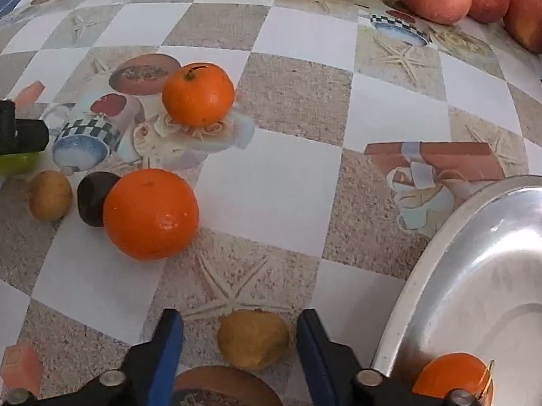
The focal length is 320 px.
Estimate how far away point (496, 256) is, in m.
0.124
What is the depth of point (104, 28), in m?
0.216
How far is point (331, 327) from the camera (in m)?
0.128
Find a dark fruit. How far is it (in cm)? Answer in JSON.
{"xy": [96, 185], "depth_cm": 14.0}
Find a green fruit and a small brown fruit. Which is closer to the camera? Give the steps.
Green fruit: at (6, 164), depth ≈ 15.0 cm
Small brown fruit: at (253, 339), depth ≈ 10.7 cm
Compare the depths: 10.7 < 15.0
Closer to the camera: small brown fruit
